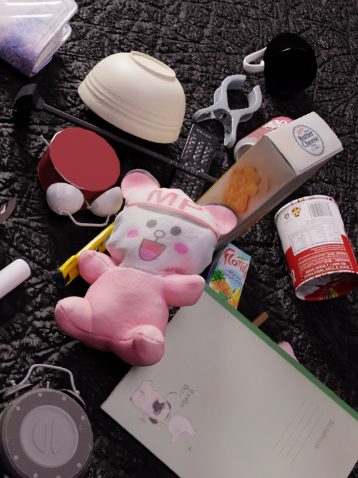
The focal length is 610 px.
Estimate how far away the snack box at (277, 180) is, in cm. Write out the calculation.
Edges: (216, 246), (341, 142)
Physical size: about 19.5 cm
Apparent size = sqrt((341 - 216)^2 + (246 - 142)^2) = 163 px
Depth = focal length * physical size / apparent size = 610 * 19.5 / 163 = 73.0 cm
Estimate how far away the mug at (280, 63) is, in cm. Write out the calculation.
Edges: (248, 71), (300, 36)
Physical size: about 10.8 cm
Apparent size = sqrt((300 - 248)^2 + (71 - 36)^2) = 63 px
Depth = focal length * physical size / apparent size = 610 * 10.8 / 63 = 104.6 cm
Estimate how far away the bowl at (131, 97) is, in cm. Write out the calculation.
Edges: (80, 82), (180, 132)
Physical size: about 14.8 cm
Apparent size = sqrt((180 - 80)^2 + (132 - 82)^2) = 112 px
Depth = focal length * physical size / apparent size = 610 * 14.8 / 112 = 80.6 cm
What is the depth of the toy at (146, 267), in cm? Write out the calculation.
Edges: (182, 190), (101, 351)
Physical size: about 19.4 cm
Apparent size = sqrt((182 - 101)^2 + (351 - 190)^2) = 180 px
Depth = focal length * physical size / apparent size = 610 * 19.4 / 180 = 65.7 cm
